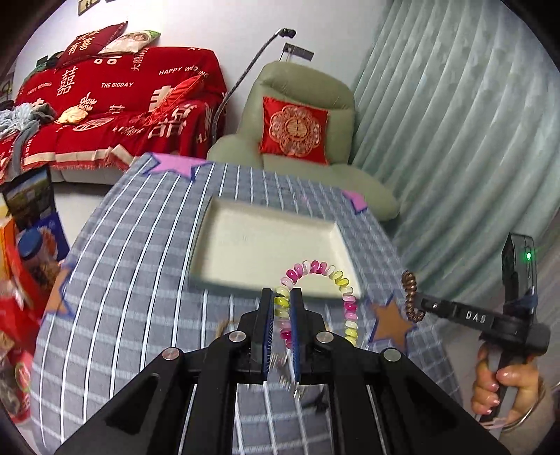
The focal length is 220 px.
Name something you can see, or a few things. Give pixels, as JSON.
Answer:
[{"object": "bead bracelet", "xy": [320, 271]}]

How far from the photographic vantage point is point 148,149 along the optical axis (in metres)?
0.824

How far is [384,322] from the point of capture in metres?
0.364

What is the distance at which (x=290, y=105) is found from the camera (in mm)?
1095

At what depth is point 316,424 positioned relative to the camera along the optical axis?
200 millimetres

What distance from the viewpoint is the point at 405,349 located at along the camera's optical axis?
32.5cm

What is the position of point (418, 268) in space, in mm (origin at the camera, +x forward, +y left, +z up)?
(889, -656, -141)

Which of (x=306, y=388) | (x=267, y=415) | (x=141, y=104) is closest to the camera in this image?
(x=267, y=415)

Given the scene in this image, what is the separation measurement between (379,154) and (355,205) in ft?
2.643

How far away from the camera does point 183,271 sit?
31.3 cm

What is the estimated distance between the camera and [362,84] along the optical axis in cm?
135.2

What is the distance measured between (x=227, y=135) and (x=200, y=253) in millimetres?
806

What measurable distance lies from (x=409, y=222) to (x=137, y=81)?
6.563 ft

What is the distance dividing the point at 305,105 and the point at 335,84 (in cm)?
33.3

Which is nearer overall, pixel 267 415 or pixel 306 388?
pixel 267 415

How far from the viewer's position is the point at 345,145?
1.351 m

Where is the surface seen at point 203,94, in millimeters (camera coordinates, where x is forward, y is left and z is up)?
(1094, 509, 934)

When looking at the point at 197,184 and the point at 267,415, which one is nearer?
the point at 267,415
